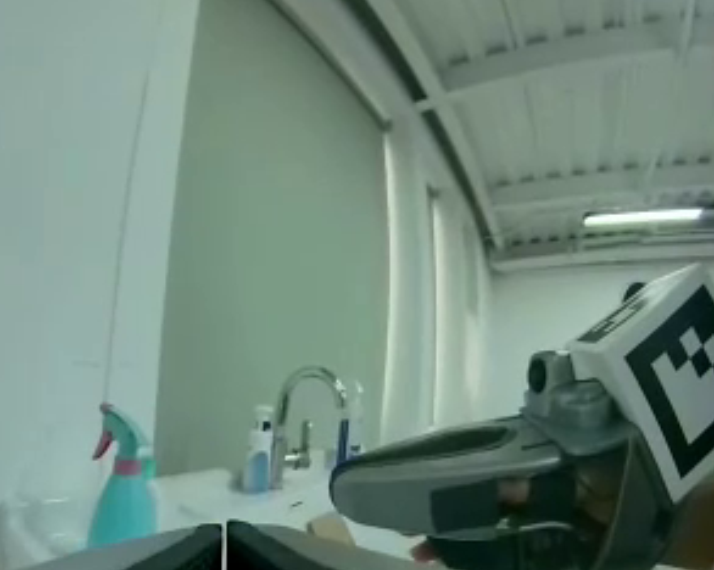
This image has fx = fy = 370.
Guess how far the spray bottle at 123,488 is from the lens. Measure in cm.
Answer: 28.5 cm
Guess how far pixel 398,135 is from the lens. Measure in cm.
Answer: 240.5 cm
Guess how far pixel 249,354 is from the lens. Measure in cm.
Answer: 100.6 cm
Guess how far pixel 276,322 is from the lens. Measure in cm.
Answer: 114.4 cm
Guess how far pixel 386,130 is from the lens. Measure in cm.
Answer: 242.5 cm
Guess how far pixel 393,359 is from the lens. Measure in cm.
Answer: 204.0 cm
